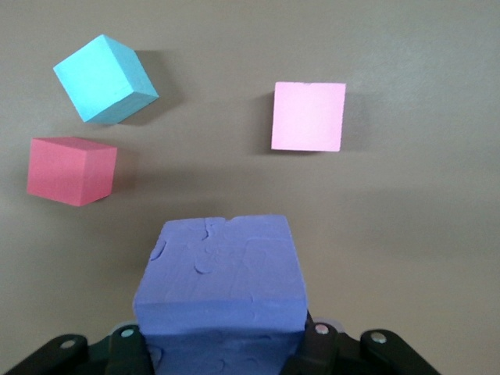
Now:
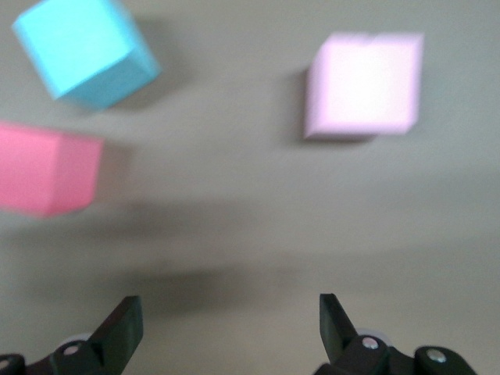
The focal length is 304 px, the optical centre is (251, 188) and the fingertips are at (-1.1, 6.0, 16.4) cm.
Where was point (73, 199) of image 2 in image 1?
[98, 192]
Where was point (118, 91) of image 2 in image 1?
[127, 111]
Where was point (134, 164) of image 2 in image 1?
[142, 163]
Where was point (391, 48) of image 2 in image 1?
[325, 90]
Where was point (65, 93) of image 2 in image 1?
[90, 118]
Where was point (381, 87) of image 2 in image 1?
[317, 119]
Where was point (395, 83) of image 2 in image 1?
[327, 117]
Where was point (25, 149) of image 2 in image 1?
[64, 160]
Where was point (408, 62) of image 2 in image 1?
[337, 102]
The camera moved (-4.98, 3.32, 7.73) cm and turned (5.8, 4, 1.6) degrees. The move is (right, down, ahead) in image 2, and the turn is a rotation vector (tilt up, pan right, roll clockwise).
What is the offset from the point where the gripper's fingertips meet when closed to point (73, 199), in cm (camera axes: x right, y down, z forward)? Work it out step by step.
Match in image 1: (98, 192)
Lens distortion: small
Corrected for the turn = (98, 192) rotated by (-5.8, -4, -1.6) degrees = (70, 228)
Parallax in y = 228 - 199 = 29 px
Pixels from centre = 228 - 188 = 40 px
Depth = (focal length * move down - pixels from centre * move ahead) / parallax = (304 * 3.32 - 40 * 7.73) / 29 = (1009.28 - 309.2) / 29 = 700.08 / 29 = 24.1 cm
Right of the camera ≈ -14.3 cm
Down from the camera ≈ 0.9 cm
From the fingertips = (right, down, depth) - fingertips = (-14.3, 0.9, 24.1) - (-1.1, 6.0, 16.4) = (-13.2, -5.1, 7.7) cm
If I closed now, would that point be between the fingertips? no
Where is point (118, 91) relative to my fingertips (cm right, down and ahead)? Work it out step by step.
Match in image 1: (127, 111)
Lens distortion: small
Corrected for the turn = (127, 111) rotated by (-5.8, -4, -1.6) degrees = (103, 145)
Parallax in y = 145 - 91 = 54 px
Pixels from centre = 145 - 188 = -43 px
Depth = (focal length * move down - pixels from centre * move ahead) / parallax = (304 * 3.32 - (-43) * 7.73) / 54 = (1009.28 - (-332.39)) / 54 = 1341.67 / 54 = 24.8 cm
Right of the camera ≈ -11.0 cm
Down from the camera ≈ -8.1 cm
From the fingertips = (right, down, depth) - fingertips = (-11.0, -8.1, 24.8) - (-1.1, 6.0, 16.4) = (-9.9, -14.1, 8.4) cm
If I closed now, would that point be between the fingertips? no
